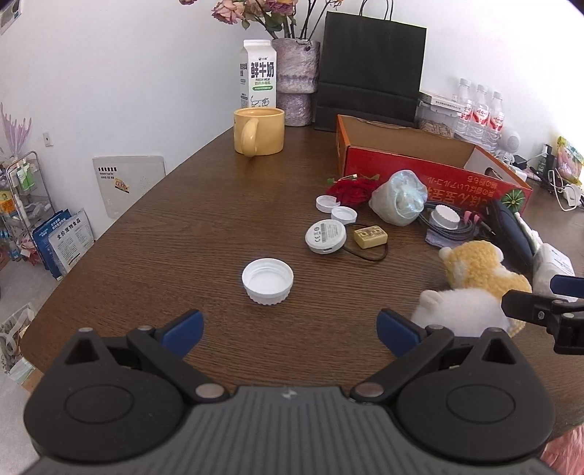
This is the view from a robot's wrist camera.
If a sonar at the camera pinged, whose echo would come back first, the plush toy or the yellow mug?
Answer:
The plush toy.
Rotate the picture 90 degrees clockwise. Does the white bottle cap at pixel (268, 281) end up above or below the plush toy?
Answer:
Above.
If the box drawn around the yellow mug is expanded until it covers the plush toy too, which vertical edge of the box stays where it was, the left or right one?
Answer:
Left.
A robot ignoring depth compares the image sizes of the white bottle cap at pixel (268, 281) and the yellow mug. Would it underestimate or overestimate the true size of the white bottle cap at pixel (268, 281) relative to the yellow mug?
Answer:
Overestimate.
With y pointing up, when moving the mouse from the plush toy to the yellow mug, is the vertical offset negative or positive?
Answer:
Positive.
